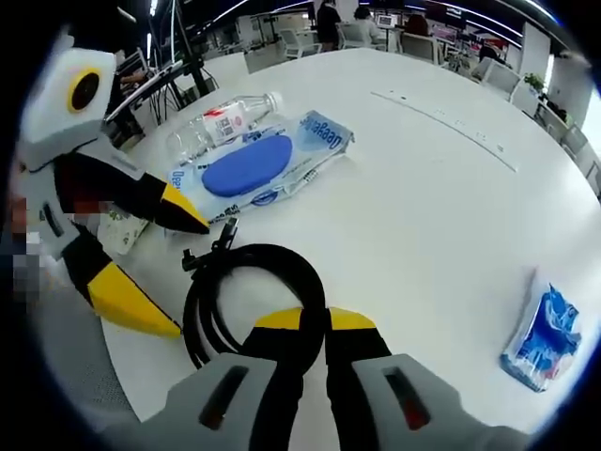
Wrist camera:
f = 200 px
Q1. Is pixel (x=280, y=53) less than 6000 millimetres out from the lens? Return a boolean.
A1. True

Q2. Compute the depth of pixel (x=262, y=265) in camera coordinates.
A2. Somewhere near 144 millimetres.

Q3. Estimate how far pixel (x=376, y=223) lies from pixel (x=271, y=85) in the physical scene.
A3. I'd say 419 millimetres.

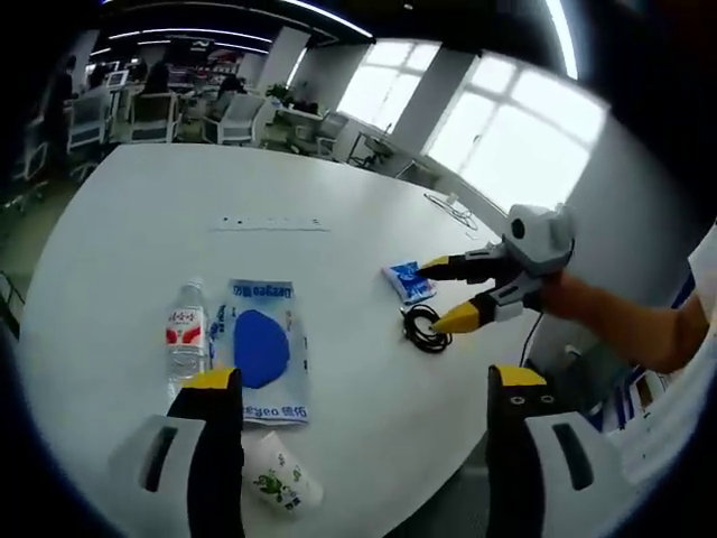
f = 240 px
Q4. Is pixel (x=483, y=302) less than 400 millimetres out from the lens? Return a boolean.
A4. True

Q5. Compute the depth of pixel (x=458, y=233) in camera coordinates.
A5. Somewhere near 1114 millimetres.

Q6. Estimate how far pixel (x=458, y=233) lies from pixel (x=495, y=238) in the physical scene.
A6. I'd say 689 millimetres.

